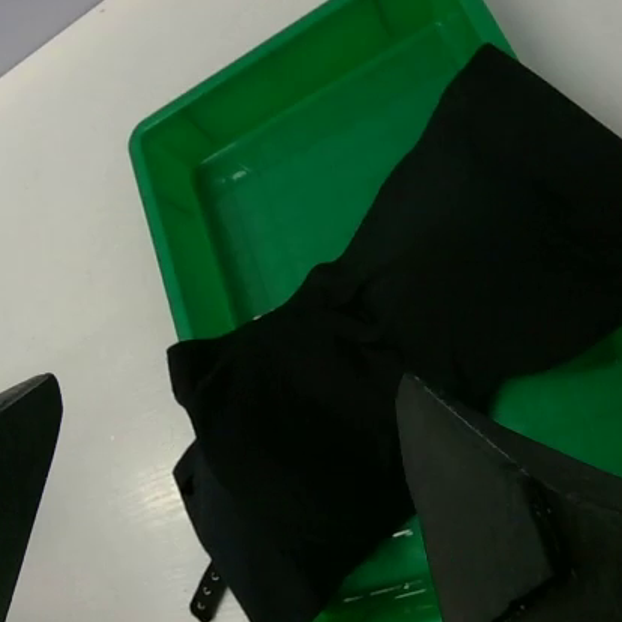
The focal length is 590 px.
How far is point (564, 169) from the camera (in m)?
0.287
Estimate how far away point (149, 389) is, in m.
0.454
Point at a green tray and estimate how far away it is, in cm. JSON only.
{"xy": [271, 187], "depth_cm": 44.1}
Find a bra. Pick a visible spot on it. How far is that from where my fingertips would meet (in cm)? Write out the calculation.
Where the fingertips would meet: at (225, 391), depth ≈ 14.9 cm
Bra: at (415, 337), depth ≈ 33.7 cm
Ahead = object depth − fingertip depth = 33.7 − 14.9 = 18.8 cm
Right of the fingertips ≈ 10.1 cm
Down from the fingertips ≈ -0.8 cm
Total distance = √(ahead² + right² + down²) = √(18.8² + 10.1² + (-0.8)²) = 21.4 cm
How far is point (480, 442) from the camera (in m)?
0.098
